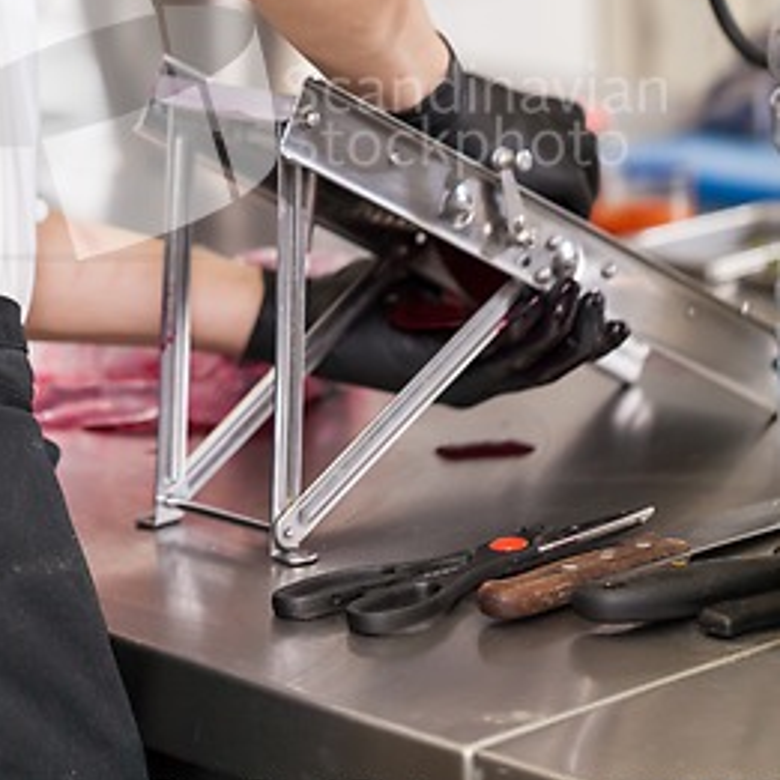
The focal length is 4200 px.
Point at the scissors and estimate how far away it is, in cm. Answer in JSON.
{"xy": [437, 578], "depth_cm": 221.6}
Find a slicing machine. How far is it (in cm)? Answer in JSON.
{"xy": [398, 234], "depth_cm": 246.2}
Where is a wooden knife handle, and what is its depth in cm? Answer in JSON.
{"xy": [569, 578], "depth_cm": 220.1}
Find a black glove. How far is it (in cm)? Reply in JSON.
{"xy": [434, 321], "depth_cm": 245.2}
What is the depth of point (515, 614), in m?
2.178
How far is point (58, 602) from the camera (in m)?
2.149
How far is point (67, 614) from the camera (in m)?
2.149
